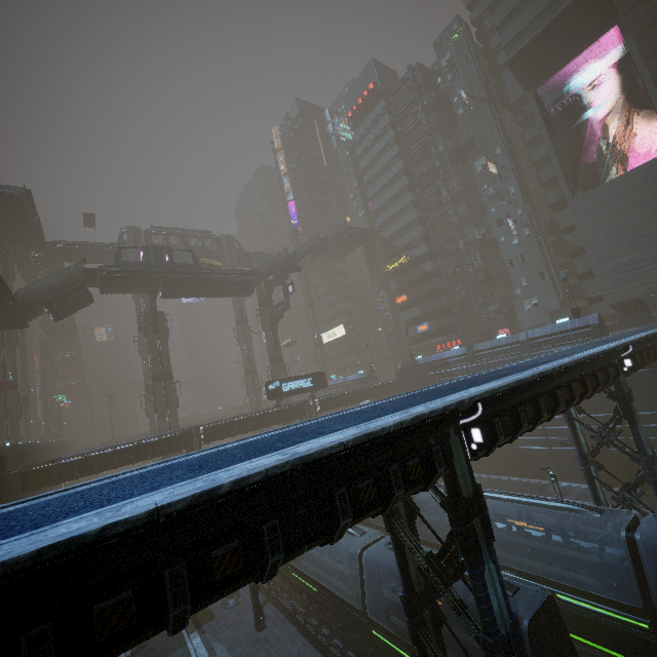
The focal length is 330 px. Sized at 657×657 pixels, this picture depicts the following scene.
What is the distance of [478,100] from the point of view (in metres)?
46.3

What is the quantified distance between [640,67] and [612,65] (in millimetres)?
17376

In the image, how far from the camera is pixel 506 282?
49.4 meters

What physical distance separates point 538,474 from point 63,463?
4201cm

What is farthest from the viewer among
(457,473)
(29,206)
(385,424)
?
(29,206)

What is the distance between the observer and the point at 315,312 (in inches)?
2729

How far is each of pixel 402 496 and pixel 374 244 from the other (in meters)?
60.1

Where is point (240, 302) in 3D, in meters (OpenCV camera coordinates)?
(-16.21, -4.84, 60.69)

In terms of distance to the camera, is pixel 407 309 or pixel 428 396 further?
pixel 407 309

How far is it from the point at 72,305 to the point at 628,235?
57.4 metres

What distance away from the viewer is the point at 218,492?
3822 mm

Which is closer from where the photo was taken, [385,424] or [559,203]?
[385,424]

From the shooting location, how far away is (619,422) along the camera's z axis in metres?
16.7

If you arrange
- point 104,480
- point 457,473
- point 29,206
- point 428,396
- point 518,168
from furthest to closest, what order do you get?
1. point 518,168
2. point 29,206
3. point 428,396
4. point 457,473
5. point 104,480

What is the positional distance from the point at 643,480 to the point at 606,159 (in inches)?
2113

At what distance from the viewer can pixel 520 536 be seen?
54.7 ft

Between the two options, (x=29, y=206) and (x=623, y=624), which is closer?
(x=623, y=624)

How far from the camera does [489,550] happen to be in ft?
26.3

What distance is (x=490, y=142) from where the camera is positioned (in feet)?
149

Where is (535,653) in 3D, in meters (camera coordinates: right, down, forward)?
(6.25, 9.81, 9.92)

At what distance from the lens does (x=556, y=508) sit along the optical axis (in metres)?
15.7

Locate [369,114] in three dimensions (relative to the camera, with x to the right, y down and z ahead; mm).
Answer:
(7399, -39053, 59938)

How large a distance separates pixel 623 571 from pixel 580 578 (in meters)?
2.00
